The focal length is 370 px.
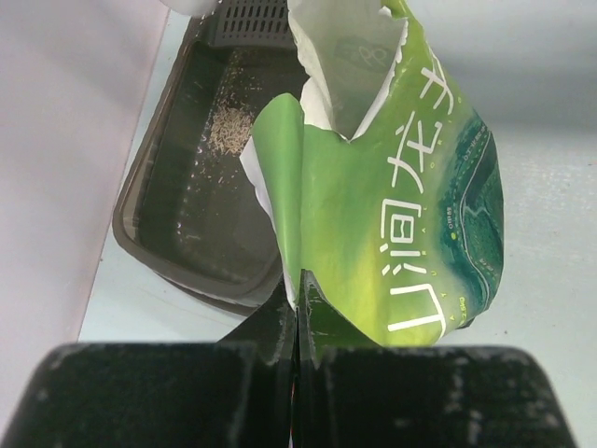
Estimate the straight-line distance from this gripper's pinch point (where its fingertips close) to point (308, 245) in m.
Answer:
0.01

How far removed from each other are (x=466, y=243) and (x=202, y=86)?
1.230 feet

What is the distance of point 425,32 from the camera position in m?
0.40

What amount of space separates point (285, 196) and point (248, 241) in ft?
1.09

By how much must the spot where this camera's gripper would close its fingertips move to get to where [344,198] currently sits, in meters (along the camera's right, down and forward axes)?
(0.022, -0.031, 0.020)

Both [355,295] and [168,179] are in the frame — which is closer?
[355,295]

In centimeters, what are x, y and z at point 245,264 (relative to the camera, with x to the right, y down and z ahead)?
(-6.9, 4.6, 45.0)

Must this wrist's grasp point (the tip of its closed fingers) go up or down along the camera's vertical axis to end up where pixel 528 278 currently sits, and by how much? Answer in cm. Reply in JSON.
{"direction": "down", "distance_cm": 3.1}

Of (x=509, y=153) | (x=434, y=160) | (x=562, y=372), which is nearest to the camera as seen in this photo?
(x=434, y=160)

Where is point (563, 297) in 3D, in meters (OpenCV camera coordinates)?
(0.236, 0.063, 0.325)

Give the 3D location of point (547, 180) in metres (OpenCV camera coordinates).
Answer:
(0.233, -0.044, 0.342)

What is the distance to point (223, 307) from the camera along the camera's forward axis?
0.39 m

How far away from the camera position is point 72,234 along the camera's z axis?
0.53 m

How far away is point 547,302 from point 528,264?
37 mm

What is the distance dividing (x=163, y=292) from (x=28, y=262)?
0.18 meters

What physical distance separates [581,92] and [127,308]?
0.60m

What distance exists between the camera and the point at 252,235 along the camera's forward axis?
1.486 ft

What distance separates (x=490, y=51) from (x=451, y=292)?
0.950 feet

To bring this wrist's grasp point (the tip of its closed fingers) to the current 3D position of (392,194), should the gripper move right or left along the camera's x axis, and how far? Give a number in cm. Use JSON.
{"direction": "right", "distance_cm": 5.1}

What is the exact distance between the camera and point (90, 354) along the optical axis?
34 mm

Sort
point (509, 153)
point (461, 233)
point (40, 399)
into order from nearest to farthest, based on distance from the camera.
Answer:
1. point (40, 399)
2. point (461, 233)
3. point (509, 153)

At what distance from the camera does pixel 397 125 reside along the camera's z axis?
0.19 meters

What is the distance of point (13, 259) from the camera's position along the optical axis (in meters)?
0.47

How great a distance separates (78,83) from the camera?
0.49 metres

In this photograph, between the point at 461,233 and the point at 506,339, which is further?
the point at 506,339

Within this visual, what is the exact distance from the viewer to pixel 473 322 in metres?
0.35

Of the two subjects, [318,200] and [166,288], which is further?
[166,288]
